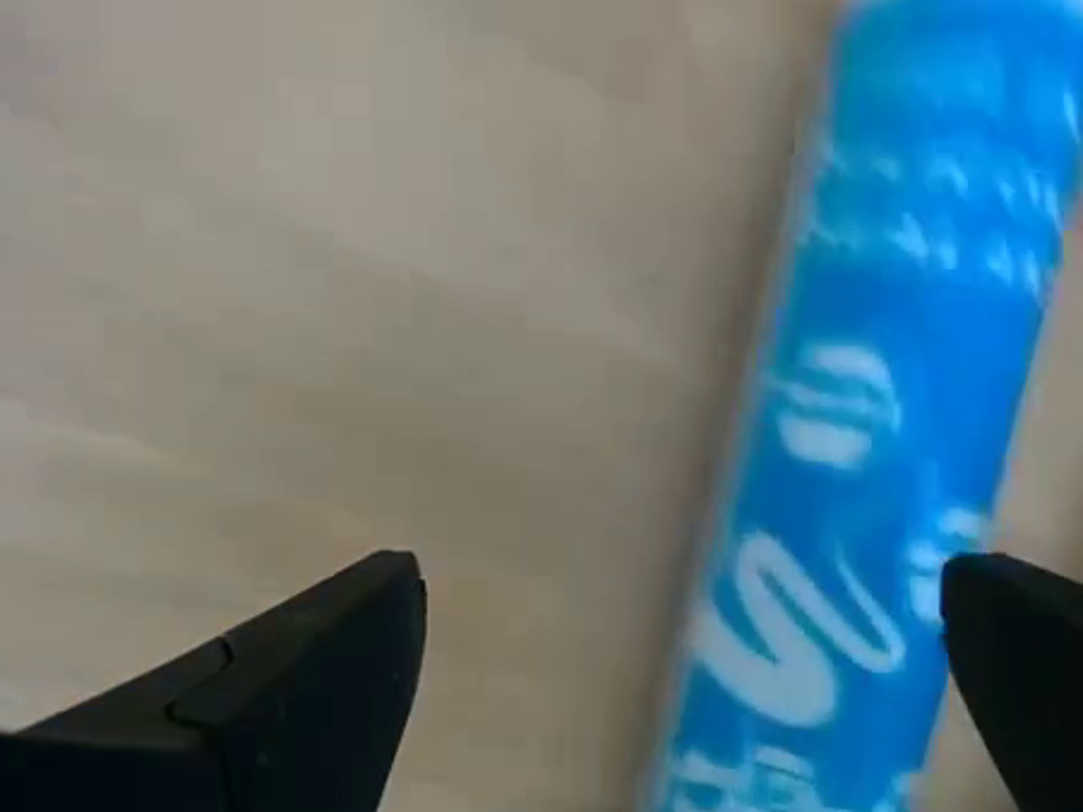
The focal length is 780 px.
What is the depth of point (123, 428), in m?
0.14
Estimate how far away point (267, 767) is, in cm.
6.5
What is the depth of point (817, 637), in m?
0.15
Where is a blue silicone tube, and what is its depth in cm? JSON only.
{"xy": [935, 193], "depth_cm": 14.2}
